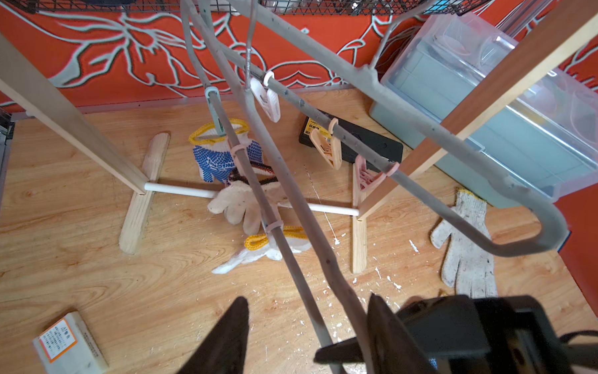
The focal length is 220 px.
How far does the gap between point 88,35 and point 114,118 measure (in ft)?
0.480

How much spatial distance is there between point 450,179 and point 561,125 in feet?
0.701

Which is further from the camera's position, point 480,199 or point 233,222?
point 480,199

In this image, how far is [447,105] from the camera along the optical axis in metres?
0.431

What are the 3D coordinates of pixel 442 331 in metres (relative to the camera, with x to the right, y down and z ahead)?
(0.065, 0.061, 0.101)

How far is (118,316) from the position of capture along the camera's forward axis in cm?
36.8

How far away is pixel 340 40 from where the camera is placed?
0.503m

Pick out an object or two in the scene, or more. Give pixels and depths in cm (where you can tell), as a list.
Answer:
- off-white glove [241, 202]: 44.5 cm
- black flat case [372, 142]
- grey hanger [410, 117]
- blue-dotted glove [224, 157]
- wooden rack [69, 114]: 23.5 cm

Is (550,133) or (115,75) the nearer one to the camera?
(550,133)

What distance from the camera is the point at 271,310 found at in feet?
1.321

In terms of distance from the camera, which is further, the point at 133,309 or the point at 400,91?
the point at 400,91

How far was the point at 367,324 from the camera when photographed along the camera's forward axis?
0.093 m

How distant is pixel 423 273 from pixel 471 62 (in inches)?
15.44

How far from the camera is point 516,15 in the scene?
21.16 inches

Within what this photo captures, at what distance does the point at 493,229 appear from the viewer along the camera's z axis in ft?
1.717

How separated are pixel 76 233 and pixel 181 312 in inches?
8.81

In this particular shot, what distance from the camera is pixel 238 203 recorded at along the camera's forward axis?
44.6 centimetres

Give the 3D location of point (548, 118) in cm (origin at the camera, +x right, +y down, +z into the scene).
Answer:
(43.4, -11.1, 37.0)
